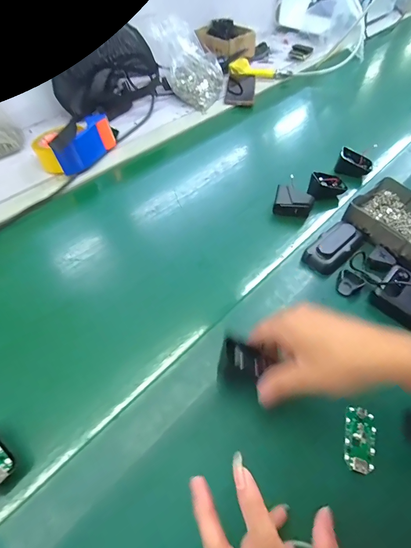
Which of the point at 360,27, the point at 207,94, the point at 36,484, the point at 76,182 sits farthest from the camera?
the point at 360,27

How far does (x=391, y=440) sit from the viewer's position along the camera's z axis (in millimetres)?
331

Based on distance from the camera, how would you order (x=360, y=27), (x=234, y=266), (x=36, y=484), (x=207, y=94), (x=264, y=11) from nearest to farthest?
(x=36, y=484)
(x=234, y=266)
(x=207, y=94)
(x=360, y=27)
(x=264, y=11)

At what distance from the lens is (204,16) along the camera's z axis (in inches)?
43.87

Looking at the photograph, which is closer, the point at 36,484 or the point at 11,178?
the point at 36,484

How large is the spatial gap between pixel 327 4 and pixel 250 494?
1.391m

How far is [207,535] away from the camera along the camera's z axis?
219mm

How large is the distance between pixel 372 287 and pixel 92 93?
835mm

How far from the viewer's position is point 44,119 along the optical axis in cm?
77.1

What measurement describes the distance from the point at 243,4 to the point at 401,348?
1299 mm

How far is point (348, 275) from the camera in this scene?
45.1 cm

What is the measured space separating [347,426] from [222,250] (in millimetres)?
319

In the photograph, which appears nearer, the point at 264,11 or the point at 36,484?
the point at 36,484

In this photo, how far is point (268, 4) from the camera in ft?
3.576

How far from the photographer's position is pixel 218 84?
80.2 cm

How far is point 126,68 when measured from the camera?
765 mm

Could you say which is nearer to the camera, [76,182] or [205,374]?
[205,374]

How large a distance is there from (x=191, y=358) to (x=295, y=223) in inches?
12.26

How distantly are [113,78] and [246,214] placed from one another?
595 millimetres

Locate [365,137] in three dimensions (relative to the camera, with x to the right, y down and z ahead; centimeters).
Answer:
(53.3, -45.4, 101.8)

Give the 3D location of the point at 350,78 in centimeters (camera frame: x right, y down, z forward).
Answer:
(48.4, -65.2, 102.0)

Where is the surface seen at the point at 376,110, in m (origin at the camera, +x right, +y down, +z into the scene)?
(0.540, -0.515, 0.965)

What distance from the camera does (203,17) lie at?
111.5 centimetres
